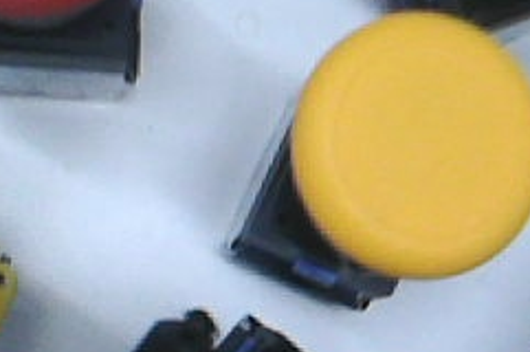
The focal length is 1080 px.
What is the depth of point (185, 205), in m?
0.219
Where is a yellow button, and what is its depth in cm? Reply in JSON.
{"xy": [421, 124], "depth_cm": 15.4}
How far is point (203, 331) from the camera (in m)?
0.124
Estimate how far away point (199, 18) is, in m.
0.225
